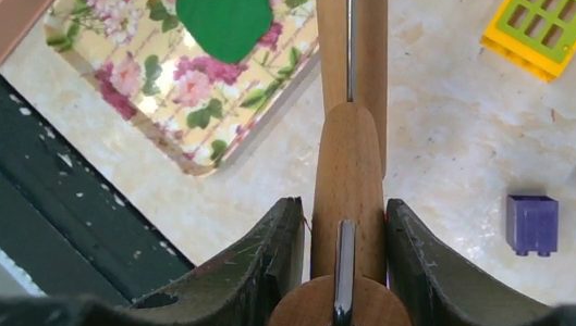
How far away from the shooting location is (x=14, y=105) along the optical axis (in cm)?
48.0

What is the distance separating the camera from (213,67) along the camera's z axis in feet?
1.373

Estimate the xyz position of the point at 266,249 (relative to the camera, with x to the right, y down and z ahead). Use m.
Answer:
(-0.004, 0.018, 0.103)

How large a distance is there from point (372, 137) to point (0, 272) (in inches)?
17.72

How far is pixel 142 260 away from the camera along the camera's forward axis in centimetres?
45.0

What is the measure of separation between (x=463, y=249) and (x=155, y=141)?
10.99 inches

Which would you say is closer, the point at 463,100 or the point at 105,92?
the point at 463,100

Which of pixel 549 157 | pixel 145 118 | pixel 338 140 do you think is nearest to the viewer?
pixel 338 140

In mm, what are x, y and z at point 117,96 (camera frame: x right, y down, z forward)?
(-151, -61, 446)

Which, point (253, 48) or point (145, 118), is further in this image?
point (145, 118)

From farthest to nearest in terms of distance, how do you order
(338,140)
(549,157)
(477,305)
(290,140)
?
1. (290,140)
2. (549,157)
3. (338,140)
4. (477,305)

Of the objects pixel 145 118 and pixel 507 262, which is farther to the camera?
pixel 145 118

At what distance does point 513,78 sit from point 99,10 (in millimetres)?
369

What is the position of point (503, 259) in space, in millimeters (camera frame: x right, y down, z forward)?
(174, 78, 363)

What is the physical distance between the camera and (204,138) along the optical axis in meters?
0.426

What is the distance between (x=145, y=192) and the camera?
17.65 inches

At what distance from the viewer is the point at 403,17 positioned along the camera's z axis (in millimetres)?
373

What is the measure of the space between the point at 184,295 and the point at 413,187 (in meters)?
0.326

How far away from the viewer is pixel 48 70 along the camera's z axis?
47.0 centimetres

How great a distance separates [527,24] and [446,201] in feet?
0.494

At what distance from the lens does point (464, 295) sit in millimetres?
72

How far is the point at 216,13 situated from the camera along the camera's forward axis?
41.2 cm

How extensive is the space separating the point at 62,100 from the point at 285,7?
0.229 metres
